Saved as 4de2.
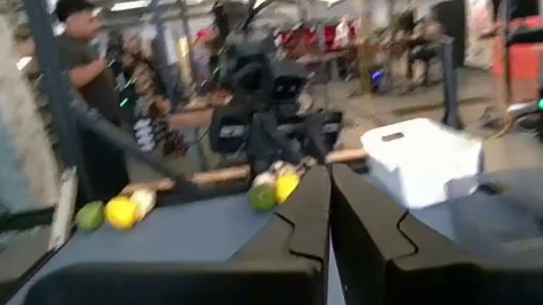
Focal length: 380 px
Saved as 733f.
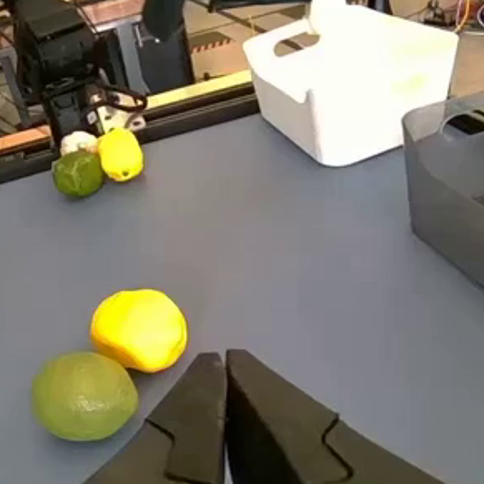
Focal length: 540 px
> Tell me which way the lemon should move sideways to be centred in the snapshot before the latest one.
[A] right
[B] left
[A] right
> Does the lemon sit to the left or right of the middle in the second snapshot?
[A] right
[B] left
[B] left
